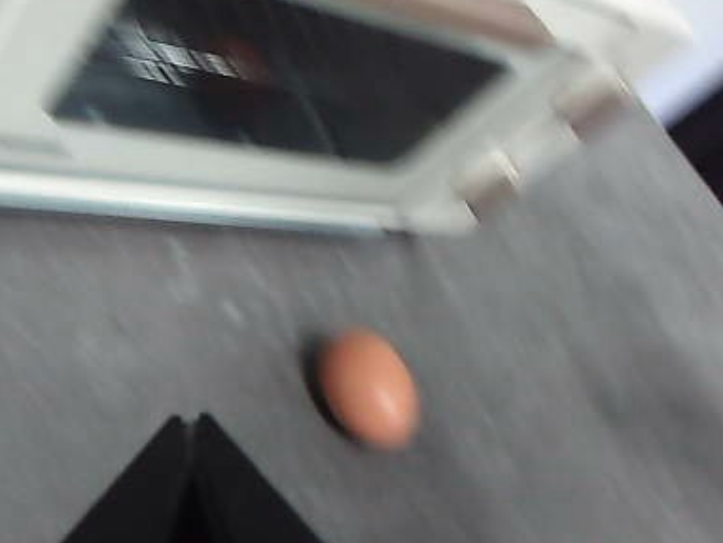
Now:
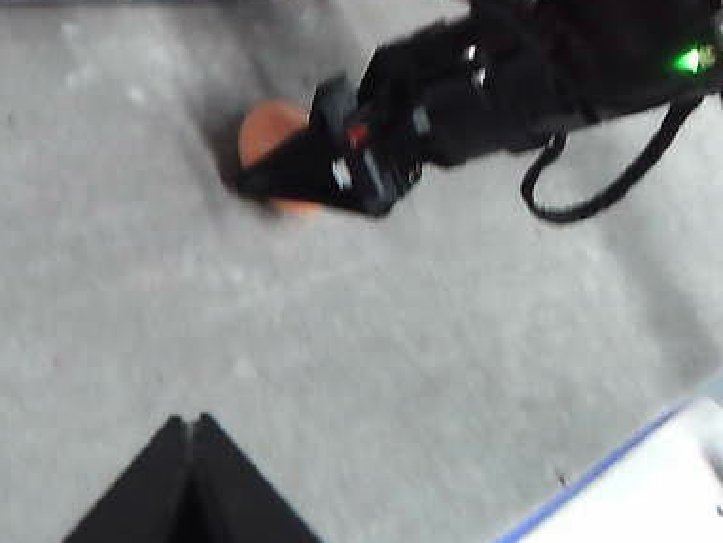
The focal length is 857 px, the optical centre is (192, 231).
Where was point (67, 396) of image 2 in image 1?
out of view
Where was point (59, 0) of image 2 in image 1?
[168, 220]
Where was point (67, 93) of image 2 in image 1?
[167, 303]
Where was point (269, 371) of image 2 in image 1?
out of view
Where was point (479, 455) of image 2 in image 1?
out of view
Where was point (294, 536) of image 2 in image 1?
on the gripper
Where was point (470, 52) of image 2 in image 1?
moved
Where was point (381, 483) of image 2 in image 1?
out of view
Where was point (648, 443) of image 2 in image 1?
out of view
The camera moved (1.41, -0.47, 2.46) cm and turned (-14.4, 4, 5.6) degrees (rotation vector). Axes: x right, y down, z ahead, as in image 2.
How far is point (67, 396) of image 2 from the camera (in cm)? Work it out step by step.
In image 1: out of view, so can't triangulate
Estimated depth ≈ 33.2 cm
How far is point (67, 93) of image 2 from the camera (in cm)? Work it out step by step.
In image 1: (167, 303)
Lens distortion: small
Corrected for the turn = (167, 303) rotated by (14.4, -4, -5.6) degrees = (103, 91)
Disparity in x = 103 - 67 = 36 px
Pixels from centre = 103 - 192 = -89 px
Depth = (focal length · move right - pixels from centre · move ahead) / disparity = (857 · 1.41 - (-89) · 2.46) / 36 = (1208.37 - (-218.94)) / 36 = 1427.31 / 36 = 39.6 cm
